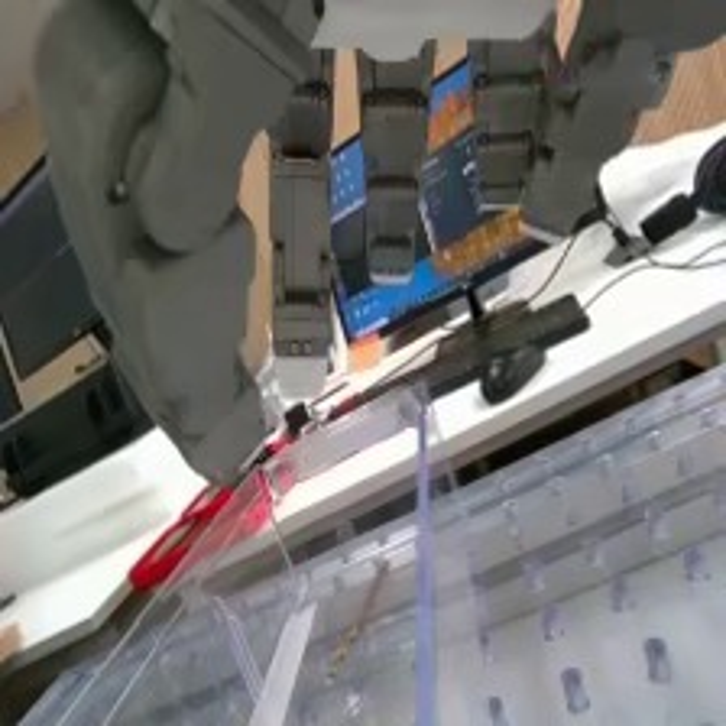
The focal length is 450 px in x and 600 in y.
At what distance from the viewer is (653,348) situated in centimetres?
50.7

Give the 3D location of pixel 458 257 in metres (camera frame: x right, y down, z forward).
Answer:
(0.182, -0.157, 0.892)

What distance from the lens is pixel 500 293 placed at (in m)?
1.154

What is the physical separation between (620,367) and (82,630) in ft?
2.533

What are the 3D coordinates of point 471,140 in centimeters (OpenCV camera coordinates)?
(20.4, -32.7, 87.1)

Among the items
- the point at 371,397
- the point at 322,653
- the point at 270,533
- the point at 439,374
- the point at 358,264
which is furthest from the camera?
the point at 358,264

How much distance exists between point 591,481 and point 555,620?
74 mm

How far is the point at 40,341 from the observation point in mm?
1142

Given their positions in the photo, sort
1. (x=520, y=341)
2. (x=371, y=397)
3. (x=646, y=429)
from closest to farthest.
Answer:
(x=646, y=429), (x=520, y=341), (x=371, y=397)

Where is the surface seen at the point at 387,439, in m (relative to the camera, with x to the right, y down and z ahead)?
(0.011, 0.032, 0.241)

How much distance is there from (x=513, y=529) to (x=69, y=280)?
1.180 m

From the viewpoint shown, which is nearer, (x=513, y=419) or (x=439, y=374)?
(x=513, y=419)

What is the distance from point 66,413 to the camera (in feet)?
3.147

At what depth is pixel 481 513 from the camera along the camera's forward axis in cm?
23.8

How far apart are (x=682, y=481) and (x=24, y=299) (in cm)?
141.0

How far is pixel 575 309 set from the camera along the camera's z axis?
0.681 meters

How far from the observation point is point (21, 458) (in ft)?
3.304

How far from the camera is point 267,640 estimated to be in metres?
0.233

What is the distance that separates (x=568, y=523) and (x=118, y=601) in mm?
715

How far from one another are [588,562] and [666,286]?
56.3 cm

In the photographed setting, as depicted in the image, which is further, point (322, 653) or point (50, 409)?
point (50, 409)

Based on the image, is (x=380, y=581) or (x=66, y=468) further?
(x=66, y=468)

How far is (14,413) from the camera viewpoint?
1233 millimetres
